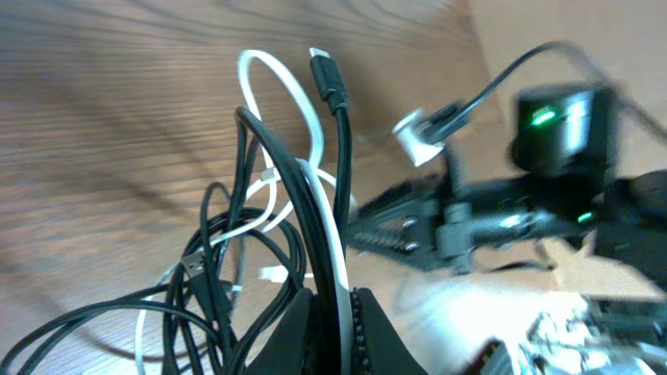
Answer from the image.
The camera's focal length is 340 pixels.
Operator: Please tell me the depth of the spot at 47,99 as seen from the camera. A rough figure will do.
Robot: 0.28 m
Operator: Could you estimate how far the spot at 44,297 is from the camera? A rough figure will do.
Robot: 0.26 m
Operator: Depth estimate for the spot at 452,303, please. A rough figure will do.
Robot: 0.58 m
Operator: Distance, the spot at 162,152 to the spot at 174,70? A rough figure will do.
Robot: 0.09 m
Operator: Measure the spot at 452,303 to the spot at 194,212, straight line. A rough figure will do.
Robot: 0.45 m
